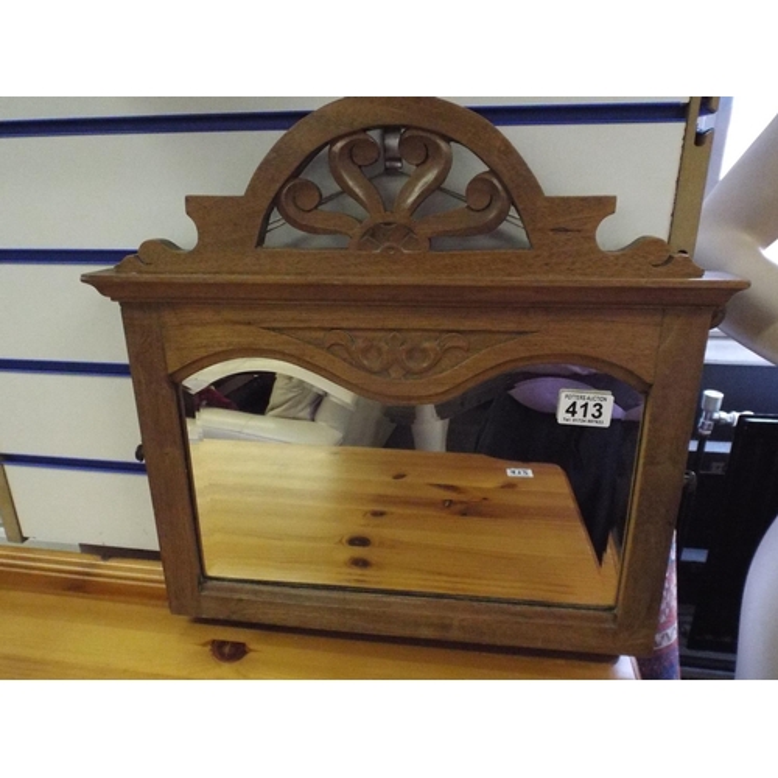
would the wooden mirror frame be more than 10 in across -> yep
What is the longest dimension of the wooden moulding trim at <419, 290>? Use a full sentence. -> Lengthwise, the wooden moulding trim at <419, 290> comes in at around 19.2 in.
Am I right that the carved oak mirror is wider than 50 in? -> nope
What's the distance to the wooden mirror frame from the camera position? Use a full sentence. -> The wooden mirror frame sits 20.8 in from the camera.
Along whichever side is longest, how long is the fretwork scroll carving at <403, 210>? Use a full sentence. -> The span of the fretwork scroll carving at <403, 210> along its longest direction is 16.6 in.
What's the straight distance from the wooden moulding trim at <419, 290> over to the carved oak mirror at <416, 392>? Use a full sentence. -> Between the wooden moulding trim at <419, 290> and the carved oak mirror at <416, 392>, the distance is 3.4 in.
